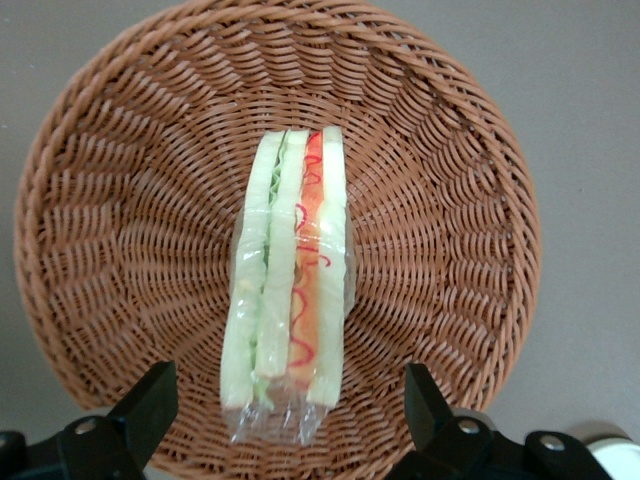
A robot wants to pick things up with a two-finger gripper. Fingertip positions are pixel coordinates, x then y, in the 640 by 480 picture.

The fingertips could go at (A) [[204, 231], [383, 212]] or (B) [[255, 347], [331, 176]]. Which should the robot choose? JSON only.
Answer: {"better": "A", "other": "finger_hits_object"}

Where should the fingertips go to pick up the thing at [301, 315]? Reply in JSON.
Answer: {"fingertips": [[212, 273], [372, 259]]}

